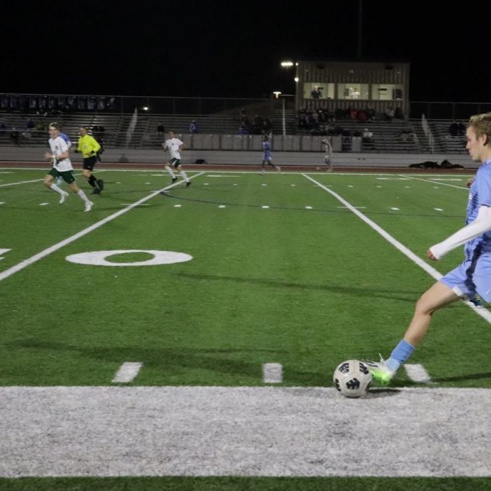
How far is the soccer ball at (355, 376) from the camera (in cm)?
458.6
